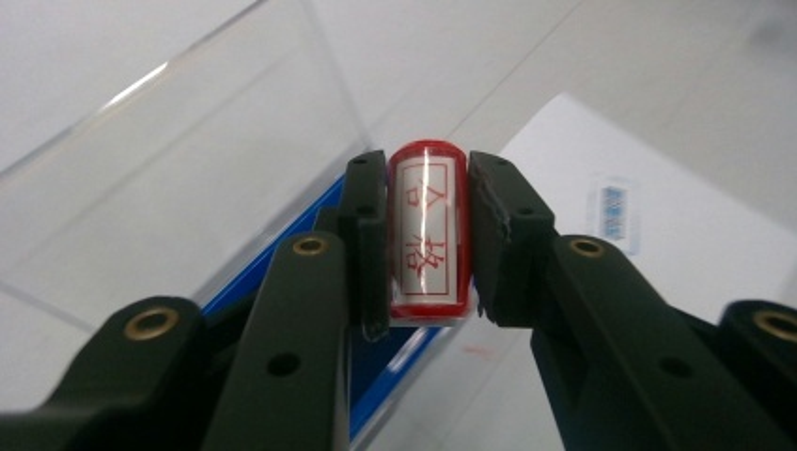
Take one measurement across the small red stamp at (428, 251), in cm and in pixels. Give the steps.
True size ~ 4.7 cm
Edges: (427, 139), (430, 320)
Size in pixels = sqrt((430 - 427)**2 + (320 - 139)**2) = 181 px
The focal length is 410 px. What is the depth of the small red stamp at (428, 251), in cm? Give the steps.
Distance from the camera = focal length * true size / size in pixels = 410 * 4.7 / 181 = 10.6 cm
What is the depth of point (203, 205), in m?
0.21
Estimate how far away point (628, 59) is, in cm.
25.8
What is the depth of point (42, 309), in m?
0.18
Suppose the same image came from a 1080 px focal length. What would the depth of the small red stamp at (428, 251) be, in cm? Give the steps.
Distance from the camera = focal length * true size / size in pixels = 1080 * 4.7 / 181 = 28.0 cm
